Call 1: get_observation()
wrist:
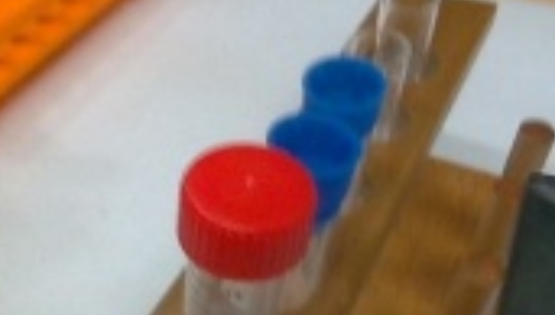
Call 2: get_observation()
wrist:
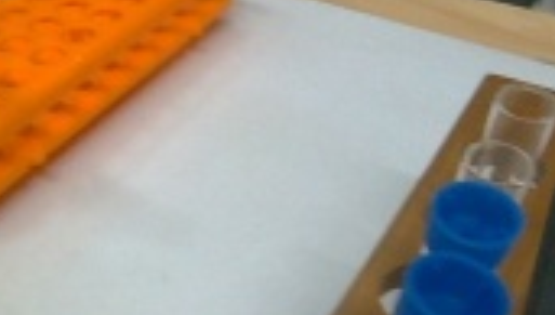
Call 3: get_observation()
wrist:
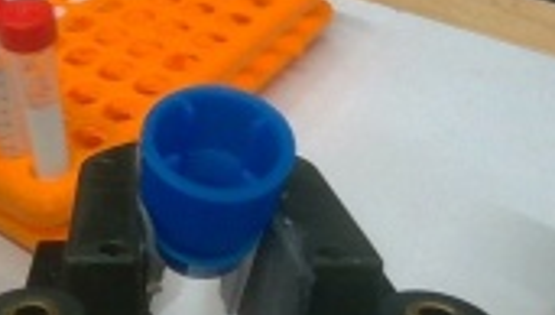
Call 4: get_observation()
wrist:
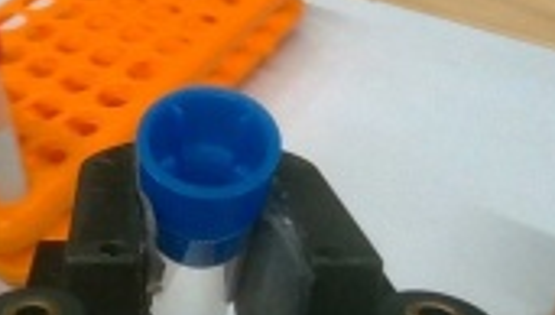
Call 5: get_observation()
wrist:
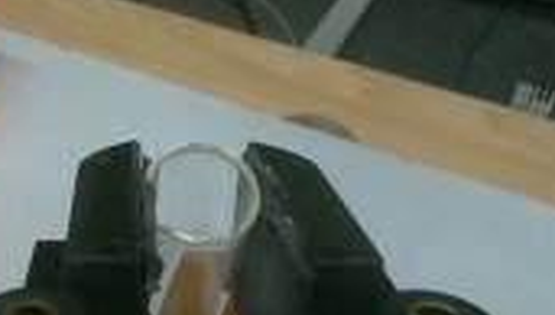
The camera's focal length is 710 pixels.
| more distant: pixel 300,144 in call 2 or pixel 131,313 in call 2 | Pixel 300,144 in call 2 |
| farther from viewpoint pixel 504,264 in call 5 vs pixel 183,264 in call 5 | Pixel 504,264 in call 5 |
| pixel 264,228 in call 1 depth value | 102 mm |
